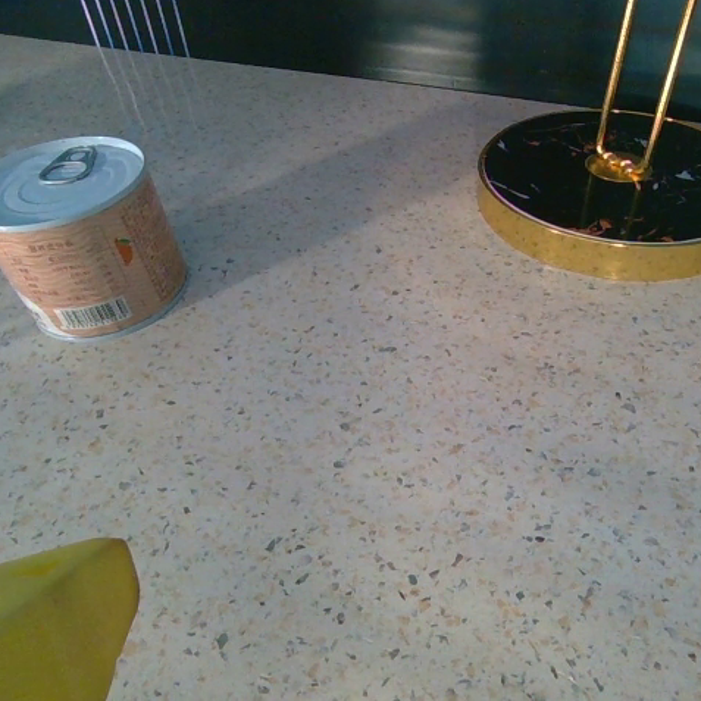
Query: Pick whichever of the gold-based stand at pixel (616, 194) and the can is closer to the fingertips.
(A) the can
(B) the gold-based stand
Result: A
